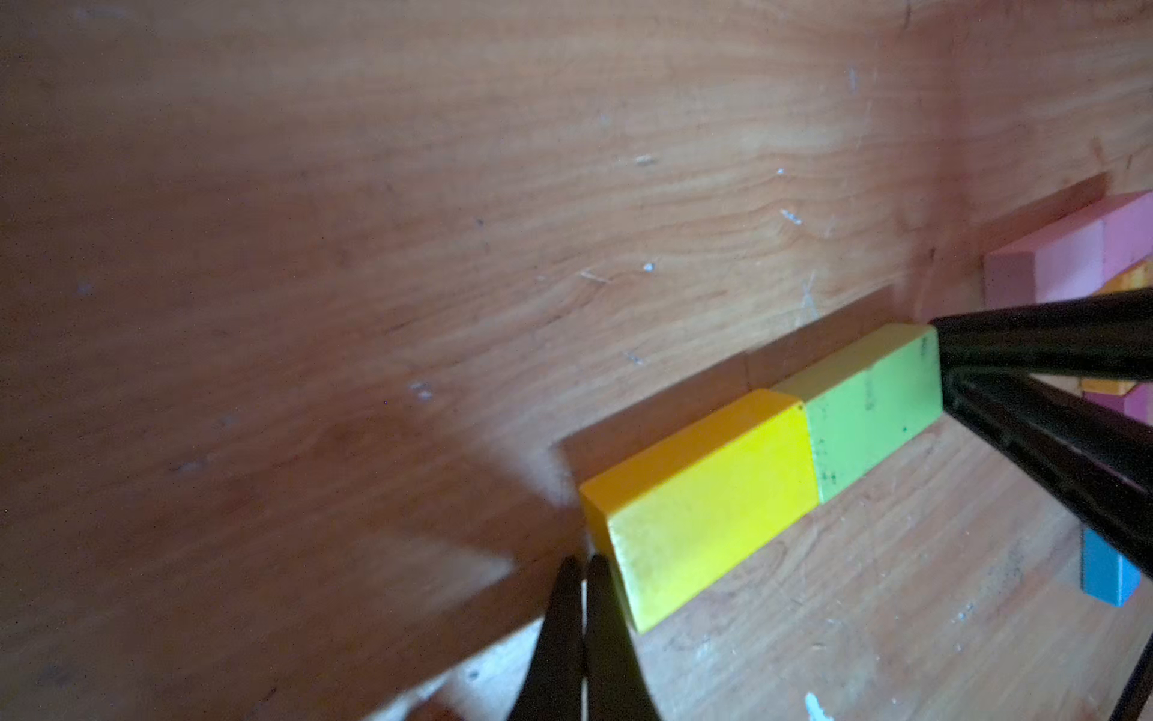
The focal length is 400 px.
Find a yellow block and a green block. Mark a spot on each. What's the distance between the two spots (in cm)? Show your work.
Yellow block: at (682, 509), depth ≈ 8.5 cm
Green block: at (871, 392), depth ≈ 10.9 cm
Difference in the image plane ≈ 6.0 cm
Depth difference = 10.9 - 8.5 = 2.4 cm
Distance = sqrt(difference in the image plane^2 + depth difference^2) = sqrt(6.0^2 + 2.4^2) = 6.5 cm
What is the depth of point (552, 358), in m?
0.083
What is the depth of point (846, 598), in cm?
13.1
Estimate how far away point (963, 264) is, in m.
0.141
